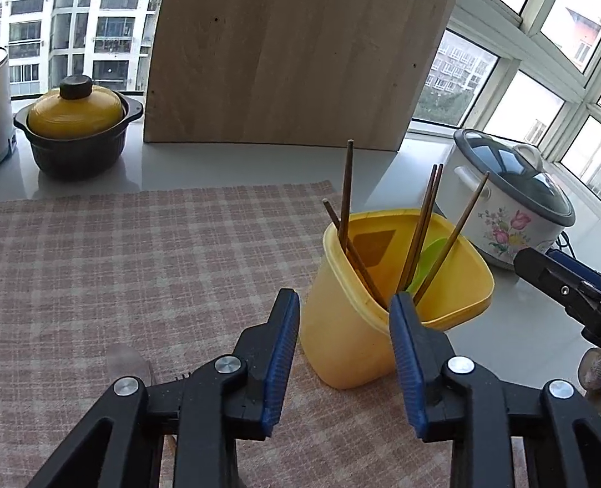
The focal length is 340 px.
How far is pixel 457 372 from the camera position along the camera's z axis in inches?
2.84

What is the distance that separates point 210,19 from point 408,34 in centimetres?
37.6

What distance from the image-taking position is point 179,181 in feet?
1.497

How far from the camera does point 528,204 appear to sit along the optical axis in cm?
41.5

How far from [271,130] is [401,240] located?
366 millimetres

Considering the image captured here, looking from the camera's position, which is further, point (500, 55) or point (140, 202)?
point (500, 55)

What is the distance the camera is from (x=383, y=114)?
0.660 meters

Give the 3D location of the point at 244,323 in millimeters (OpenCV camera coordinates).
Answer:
(-57, 80, 336)

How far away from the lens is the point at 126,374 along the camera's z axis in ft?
0.851

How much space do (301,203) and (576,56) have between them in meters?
1.380

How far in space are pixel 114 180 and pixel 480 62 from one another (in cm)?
96.0

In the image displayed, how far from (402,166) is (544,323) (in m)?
0.435

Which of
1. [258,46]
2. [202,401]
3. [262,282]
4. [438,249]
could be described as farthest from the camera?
[258,46]

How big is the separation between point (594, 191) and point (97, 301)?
1.832 metres

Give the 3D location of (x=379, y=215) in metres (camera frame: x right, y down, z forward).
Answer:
(0.068, -0.024, 0.287)

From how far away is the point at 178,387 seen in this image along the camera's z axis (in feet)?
0.256

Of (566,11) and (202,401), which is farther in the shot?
(566,11)

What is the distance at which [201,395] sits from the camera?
7.0 cm

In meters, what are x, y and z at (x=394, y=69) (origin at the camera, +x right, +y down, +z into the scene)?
(0.179, -0.342, 0.592)

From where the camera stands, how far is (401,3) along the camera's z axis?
49.1 cm

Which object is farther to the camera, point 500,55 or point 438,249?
point 500,55

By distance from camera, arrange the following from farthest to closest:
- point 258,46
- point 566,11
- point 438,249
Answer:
point 566,11 > point 258,46 > point 438,249

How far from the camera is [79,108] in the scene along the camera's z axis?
0.343 meters
